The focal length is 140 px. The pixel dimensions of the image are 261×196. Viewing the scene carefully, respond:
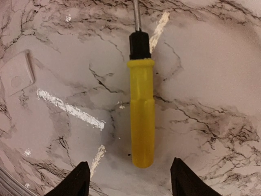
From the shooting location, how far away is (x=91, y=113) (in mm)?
111

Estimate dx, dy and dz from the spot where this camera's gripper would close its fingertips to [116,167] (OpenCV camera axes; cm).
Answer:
(-1.2, 1.3, 2.4)

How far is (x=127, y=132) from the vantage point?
111mm

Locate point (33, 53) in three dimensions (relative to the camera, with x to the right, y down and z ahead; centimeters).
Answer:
(-8.8, -4.1, 10.8)

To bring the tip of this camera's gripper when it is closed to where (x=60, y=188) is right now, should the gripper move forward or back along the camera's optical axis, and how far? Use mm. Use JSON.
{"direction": "back", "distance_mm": 37}

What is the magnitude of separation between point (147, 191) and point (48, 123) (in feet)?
0.39

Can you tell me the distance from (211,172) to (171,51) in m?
0.12

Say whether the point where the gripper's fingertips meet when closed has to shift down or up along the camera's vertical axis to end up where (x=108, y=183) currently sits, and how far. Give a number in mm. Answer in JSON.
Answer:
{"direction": "down", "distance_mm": 36}

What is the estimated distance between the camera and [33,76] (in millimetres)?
110

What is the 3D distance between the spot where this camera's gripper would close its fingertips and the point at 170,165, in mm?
43

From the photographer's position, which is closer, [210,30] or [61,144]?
[210,30]

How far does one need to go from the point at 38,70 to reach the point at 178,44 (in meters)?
0.12

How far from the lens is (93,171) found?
12.2 centimetres

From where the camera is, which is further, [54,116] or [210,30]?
[54,116]

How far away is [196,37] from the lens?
9.3cm

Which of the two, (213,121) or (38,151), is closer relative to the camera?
(213,121)

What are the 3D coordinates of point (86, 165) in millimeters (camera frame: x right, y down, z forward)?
(-29, 48, 90)

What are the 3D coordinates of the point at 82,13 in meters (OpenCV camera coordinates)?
(-0.037, -0.069, 0.098)

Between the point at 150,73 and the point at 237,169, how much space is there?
0.474 feet

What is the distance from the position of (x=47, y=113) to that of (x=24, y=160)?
88mm

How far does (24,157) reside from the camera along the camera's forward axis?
13.2cm

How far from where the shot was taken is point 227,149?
105 millimetres

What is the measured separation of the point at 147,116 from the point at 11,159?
197 millimetres

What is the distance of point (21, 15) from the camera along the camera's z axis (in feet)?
0.34

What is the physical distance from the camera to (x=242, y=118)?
0.324ft
